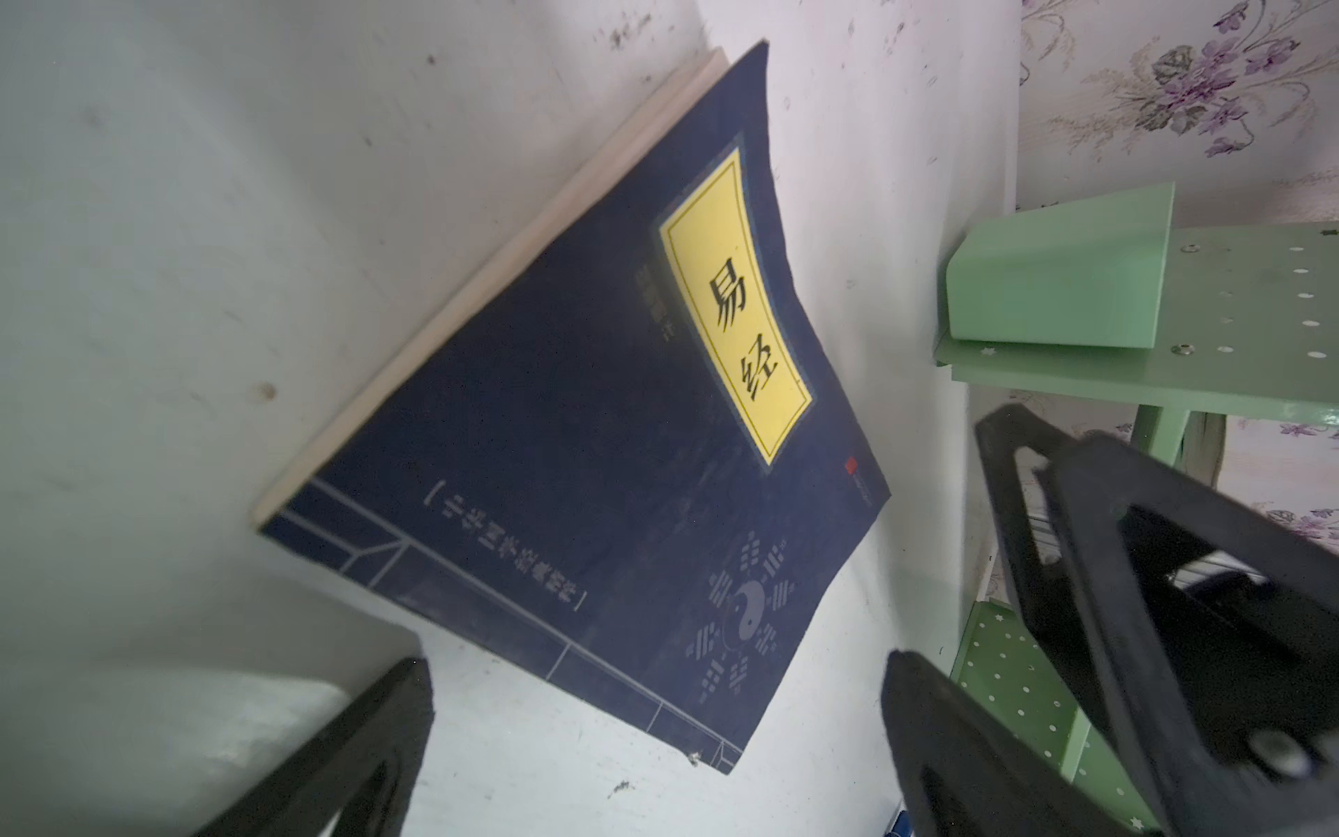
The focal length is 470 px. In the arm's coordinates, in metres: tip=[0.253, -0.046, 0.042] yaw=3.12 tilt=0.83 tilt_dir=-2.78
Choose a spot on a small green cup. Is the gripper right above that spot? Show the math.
Small green cup: pixel (1057, 267)
Going straight down, the gripper lands at: (572, 622)
Offset right in the picture ≈ 0.284 m
Offset up in the picture ≈ 0.094 m
Picture right, in the arm's axes = (cos(yaw), sin(yaw)) = (cos(3.12), sin(3.12)) = (-1.000, 0.022)
Picture up, in the arm's axes = (-sin(yaw), cos(yaw)) = (-0.022, -1.000)
Move = offset right * picture right + offset up * picture up = 0.284 * (-1.000, 0.022) + 0.094 * (-0.022, -1.000) = (-0.286, -0.088) m
New position = tip + move = (0.253, -0.046) + (-0.286, -0.088) = (-0.033, -0.134) m
Length of the move = sqrt((-0.286)^2 + (-0.088)^2) = 0.299 m
Lined up (within 0.02 m)? 0.299 >= 0.02, so no
